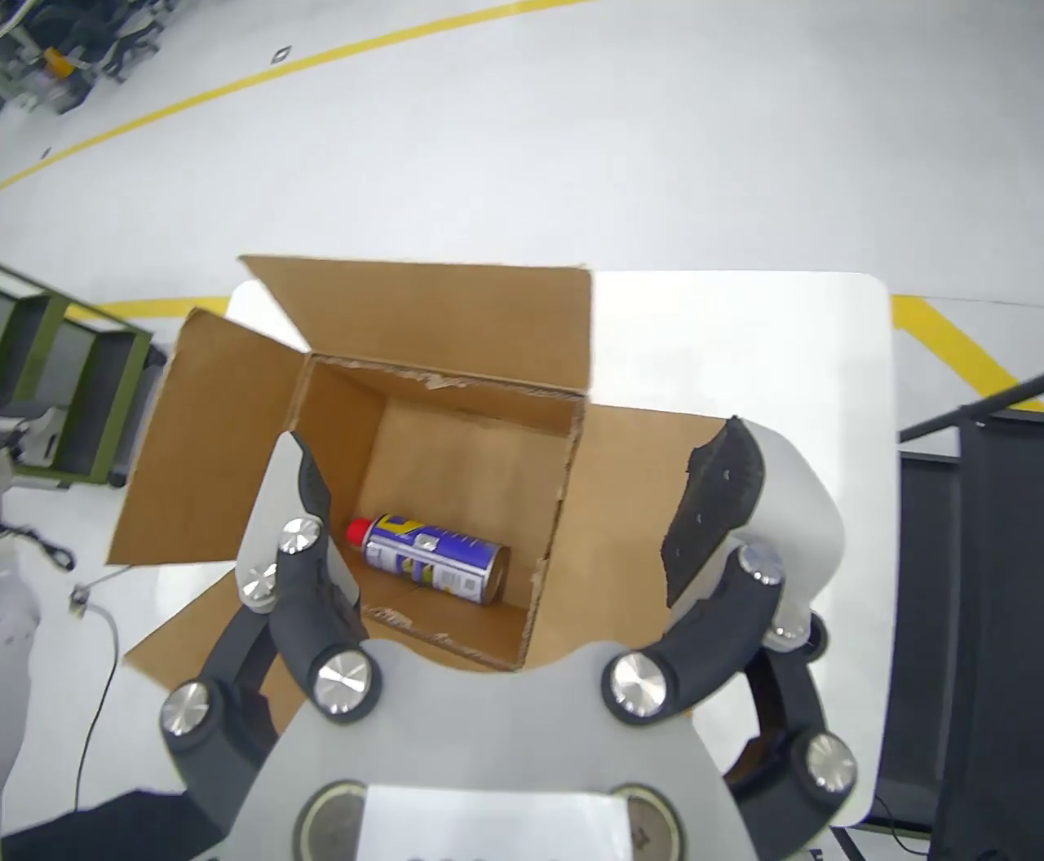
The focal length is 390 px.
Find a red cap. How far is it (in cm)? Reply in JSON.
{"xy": [356, 530], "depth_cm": 48.7}
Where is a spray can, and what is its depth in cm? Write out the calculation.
Position in the image: (454, 563)
Edge pixels: (417, 583), (435, 527)
Apparent span = √((435 − 417)² + (583 − 527)²) = 59 px
Actual span ≈ 6.4 cm
Depth = focal length × actual span / apparent span = 390 × 6.4 / 59 = 42.3 cm
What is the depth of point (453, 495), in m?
0.510
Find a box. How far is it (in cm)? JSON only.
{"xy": [545, 470], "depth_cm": 48.3}
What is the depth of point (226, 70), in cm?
219.8
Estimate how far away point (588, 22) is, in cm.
150.9
